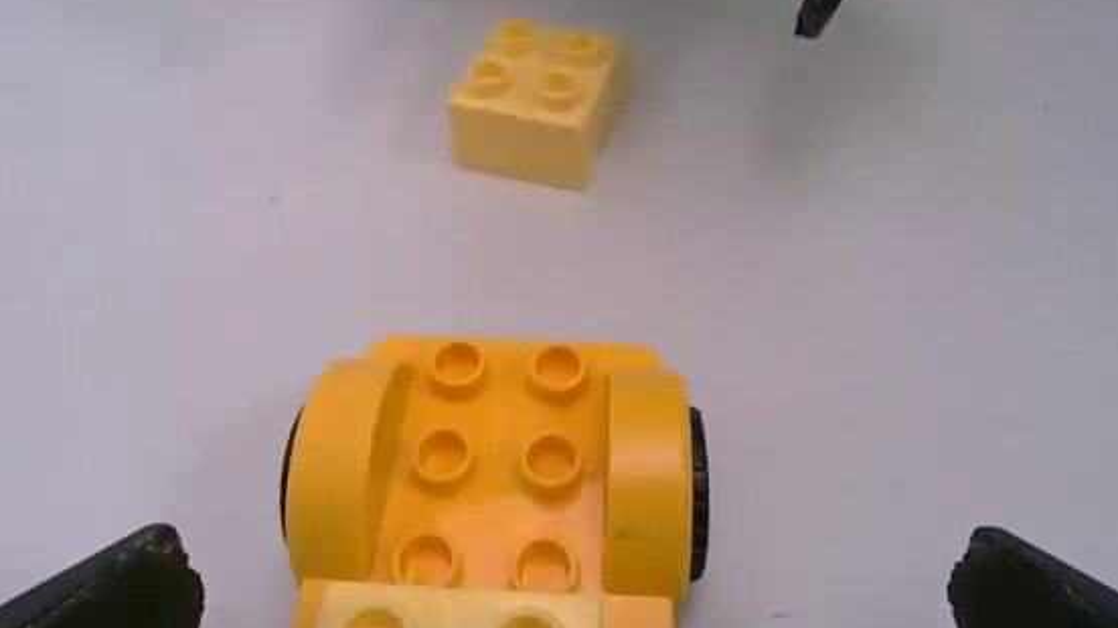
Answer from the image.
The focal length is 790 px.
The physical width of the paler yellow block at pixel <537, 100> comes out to 3.8 cm.
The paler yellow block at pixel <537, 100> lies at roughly 17.3 cm from the camera.
